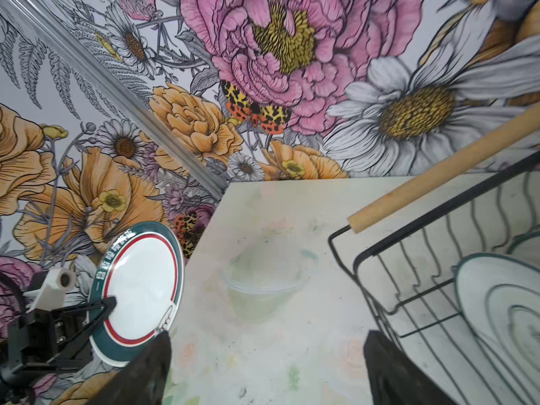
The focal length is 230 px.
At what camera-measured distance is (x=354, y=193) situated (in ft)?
1.634

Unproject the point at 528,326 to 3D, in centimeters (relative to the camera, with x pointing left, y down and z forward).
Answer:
(-24.6, 11.0, 21.1)

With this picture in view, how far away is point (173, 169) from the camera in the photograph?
2.436ft

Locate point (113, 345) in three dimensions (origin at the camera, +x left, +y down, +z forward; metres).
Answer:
(0.213, 0.182, 0.297)

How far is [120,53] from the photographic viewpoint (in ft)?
1.700

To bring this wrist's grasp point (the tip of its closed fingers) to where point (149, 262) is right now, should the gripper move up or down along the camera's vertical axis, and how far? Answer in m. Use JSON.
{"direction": "down", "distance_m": 0.029}

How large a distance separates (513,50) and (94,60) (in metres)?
0.772

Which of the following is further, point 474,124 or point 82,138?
point 82,138

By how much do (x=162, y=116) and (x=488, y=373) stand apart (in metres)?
0.806

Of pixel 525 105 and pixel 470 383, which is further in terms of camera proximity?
pixel 525 105

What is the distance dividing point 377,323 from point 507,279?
175mm

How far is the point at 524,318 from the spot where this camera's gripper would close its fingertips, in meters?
0.276

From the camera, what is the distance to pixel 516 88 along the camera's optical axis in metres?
0.289

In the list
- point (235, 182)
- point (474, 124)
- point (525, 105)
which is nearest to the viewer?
point (525, 105)

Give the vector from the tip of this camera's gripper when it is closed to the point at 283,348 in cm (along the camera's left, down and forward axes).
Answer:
(-2.6, 19.2, 30.5)

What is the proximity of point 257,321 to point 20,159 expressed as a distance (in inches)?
23.41

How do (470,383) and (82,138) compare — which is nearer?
(470,383)

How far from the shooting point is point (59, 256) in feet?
1.725

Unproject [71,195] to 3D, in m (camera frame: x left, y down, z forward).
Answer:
(0.479, -0.015, 0.544)

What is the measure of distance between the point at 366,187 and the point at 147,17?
515 millimetres

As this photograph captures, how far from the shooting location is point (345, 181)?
0.532 m

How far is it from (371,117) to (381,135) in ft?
0.137

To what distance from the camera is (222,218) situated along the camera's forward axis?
2.366ft

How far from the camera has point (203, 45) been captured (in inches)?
16.57

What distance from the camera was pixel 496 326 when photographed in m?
0.251

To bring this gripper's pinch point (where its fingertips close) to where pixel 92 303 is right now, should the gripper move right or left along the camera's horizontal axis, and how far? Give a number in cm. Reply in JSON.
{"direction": "left", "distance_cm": 25.5}

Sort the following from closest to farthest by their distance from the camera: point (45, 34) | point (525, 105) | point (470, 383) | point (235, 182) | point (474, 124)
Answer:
1. point (470, 383)
2. point (525, 105)
3. point (474, 124)
4. point (45, 34)
5. point (235, 182)
